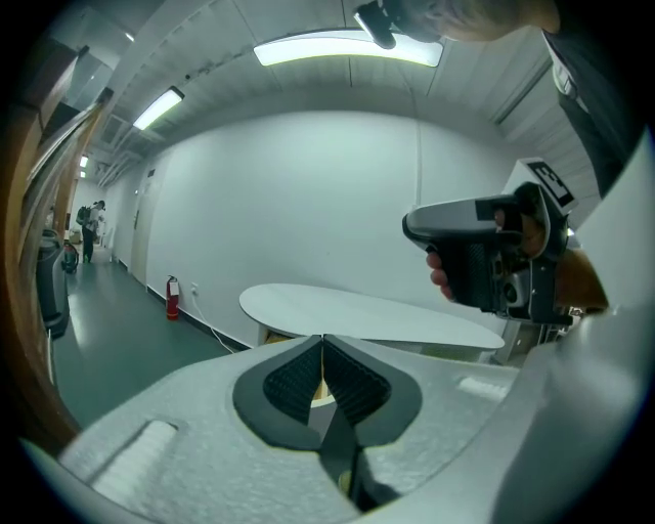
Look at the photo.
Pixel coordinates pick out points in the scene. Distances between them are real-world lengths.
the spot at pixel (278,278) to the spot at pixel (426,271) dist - 102.6 cm
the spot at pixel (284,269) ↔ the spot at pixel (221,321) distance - 83.4 cm
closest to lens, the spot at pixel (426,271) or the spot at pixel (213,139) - the spot at pixel (426,271)
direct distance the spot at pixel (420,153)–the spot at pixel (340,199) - 71.2 cm
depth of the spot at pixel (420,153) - 89.8 cm
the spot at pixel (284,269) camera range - 108.4 cm
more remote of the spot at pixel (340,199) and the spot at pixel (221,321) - the spot at pixel (221,321)
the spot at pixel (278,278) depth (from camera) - 109.3 cm
